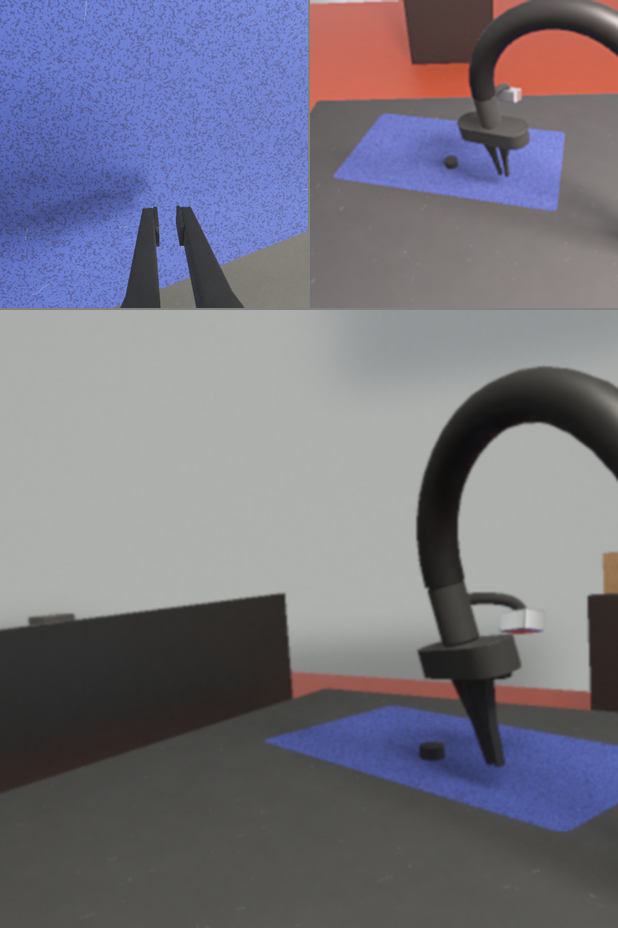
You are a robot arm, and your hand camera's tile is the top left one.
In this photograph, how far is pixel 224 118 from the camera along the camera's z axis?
0.17 meters

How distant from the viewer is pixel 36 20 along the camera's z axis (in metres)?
0.14

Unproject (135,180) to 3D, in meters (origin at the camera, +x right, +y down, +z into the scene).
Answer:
(-0.010, 0.014, 0.168)

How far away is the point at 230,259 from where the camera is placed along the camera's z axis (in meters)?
0.19

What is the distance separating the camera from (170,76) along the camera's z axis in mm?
159

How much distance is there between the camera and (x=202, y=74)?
0.530 feet

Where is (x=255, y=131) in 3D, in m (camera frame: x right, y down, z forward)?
(0.055, -0.012, 0.174)

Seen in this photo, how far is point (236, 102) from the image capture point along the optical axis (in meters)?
0.17

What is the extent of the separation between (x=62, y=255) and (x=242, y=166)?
110 mm

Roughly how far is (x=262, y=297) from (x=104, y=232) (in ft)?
0.36

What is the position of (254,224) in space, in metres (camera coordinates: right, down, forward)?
(0.059, 0.042, 0.188)

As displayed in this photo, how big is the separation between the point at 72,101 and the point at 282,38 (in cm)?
11.2

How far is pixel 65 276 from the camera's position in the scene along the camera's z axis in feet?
0.57

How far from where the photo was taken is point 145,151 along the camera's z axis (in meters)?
0.17

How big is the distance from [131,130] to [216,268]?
0.08 meters

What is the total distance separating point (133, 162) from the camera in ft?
0.54

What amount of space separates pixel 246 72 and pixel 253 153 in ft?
0.14
